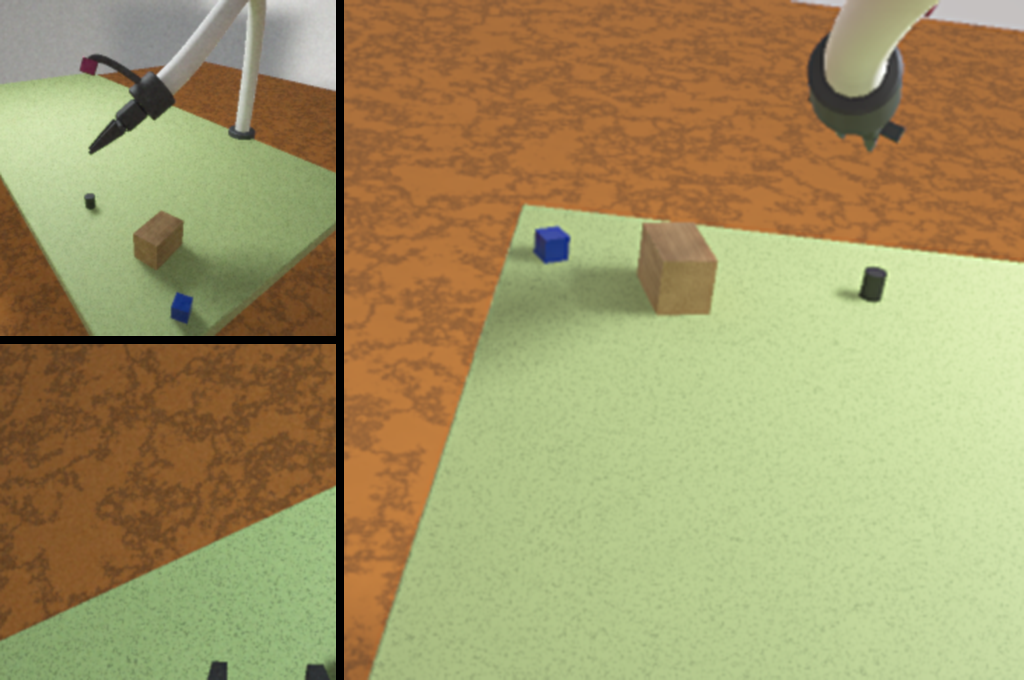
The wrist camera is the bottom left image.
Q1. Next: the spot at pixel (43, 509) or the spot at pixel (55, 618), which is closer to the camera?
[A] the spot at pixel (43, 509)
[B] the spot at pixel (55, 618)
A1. [B]

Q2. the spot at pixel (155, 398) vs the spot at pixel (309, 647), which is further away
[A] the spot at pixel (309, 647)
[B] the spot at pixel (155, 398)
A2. [B]

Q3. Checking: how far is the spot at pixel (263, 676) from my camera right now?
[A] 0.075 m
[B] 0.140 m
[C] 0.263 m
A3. [C]

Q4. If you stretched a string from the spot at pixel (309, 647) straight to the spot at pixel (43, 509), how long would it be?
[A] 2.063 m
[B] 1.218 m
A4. [B]

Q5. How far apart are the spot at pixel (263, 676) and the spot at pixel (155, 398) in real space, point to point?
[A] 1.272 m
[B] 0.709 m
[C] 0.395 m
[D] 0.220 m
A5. [A]

